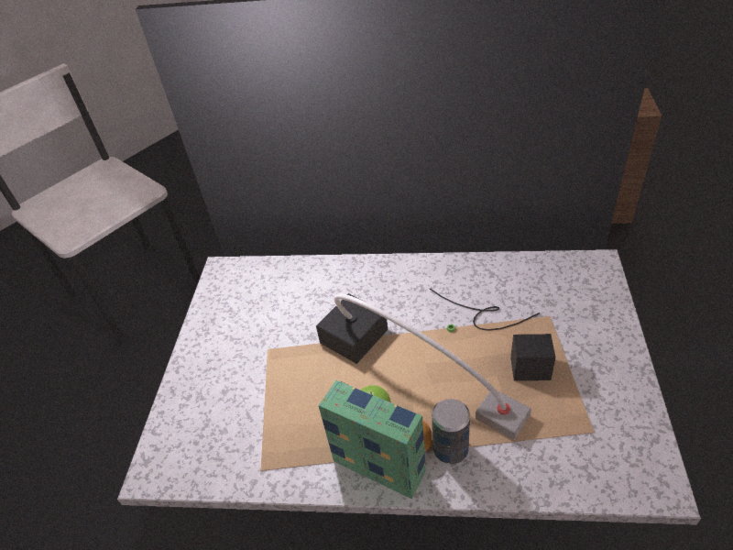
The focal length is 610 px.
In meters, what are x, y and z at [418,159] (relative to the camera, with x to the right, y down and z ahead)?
(0.124, -0.277, 1.452)

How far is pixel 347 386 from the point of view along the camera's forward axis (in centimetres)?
102.7

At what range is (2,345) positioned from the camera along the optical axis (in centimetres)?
239.3

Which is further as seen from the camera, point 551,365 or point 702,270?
point 702,270

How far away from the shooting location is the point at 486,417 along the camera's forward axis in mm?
1145

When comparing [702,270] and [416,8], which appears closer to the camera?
[416,8]

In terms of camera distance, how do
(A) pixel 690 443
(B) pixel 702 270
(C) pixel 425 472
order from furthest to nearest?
1. (B) pixel 702 270
2. (A) pixel 690 443
3. (C) pixel 425 472

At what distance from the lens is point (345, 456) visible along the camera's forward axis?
3.591 ft

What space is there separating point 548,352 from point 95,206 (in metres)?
1.729

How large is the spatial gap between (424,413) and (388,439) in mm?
247

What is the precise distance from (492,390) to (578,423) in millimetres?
181

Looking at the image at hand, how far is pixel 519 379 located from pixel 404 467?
1.146 ft

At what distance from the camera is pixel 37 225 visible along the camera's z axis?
7.063 ft

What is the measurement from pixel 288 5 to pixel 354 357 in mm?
729

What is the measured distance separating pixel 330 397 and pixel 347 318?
30.5 cm

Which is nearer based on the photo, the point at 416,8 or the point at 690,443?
the point at 416,8

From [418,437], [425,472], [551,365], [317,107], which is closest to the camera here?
[418,437]

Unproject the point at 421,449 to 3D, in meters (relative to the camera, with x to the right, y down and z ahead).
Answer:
(0.092, 0.296, 1.028)

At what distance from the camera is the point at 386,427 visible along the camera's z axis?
964 mm

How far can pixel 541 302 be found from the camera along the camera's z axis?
1.367m

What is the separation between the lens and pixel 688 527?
5.455ft

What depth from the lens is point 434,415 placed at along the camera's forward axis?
41.31 inches

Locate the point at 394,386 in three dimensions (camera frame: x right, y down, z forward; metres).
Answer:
(0.057, 0.228, 1.245)
